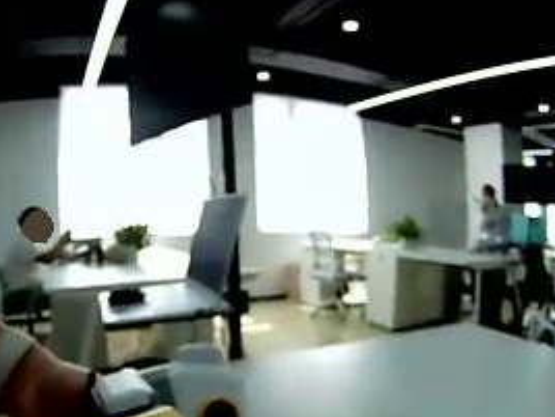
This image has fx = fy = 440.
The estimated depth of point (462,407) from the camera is 0.65 m.
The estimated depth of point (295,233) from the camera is 5.48 m.
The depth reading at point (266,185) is 5.36 m.
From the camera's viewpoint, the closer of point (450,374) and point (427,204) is point (450,374).
